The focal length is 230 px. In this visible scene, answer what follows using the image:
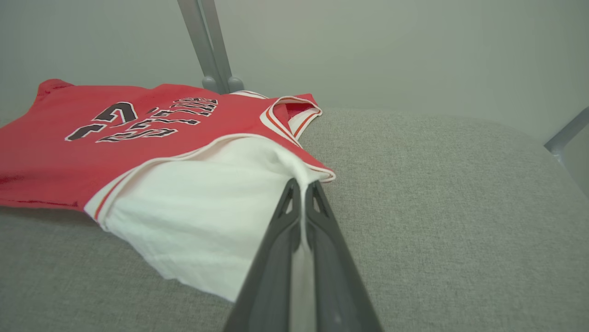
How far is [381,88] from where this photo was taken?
568 millimetres

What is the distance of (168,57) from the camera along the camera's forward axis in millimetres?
566

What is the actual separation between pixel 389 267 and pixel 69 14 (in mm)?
805

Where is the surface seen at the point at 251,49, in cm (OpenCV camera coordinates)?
(-9.9, -27.3, 53.4)

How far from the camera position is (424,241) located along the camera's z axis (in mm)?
194

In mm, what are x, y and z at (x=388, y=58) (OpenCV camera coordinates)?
(214, -242, 510)

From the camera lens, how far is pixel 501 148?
27.4cm

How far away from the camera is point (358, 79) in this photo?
1.830ft

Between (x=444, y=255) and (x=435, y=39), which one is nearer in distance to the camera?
(x=444, y=255)

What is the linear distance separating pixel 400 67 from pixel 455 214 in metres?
0.43

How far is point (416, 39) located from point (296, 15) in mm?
259

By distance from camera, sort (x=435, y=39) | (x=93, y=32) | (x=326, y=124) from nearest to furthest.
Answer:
(x=326, y=124) → (x=435, y=39) → (x=93, y=32)

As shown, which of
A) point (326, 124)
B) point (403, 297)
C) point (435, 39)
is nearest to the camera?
point (403, 297)

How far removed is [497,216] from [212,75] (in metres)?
0.63

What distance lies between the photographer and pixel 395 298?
16.6 centimetres

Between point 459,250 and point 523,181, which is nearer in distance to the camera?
point 459,250

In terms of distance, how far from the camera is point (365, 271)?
178mm

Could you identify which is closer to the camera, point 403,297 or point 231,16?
point 403,297

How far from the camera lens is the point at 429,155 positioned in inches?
10.16

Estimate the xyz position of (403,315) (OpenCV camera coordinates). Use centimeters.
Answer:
(7.8, 10.7, 16.0)

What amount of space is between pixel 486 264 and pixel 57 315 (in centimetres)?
33.6

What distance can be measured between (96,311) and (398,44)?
0.62 metres

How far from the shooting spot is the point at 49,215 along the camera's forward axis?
0.20m
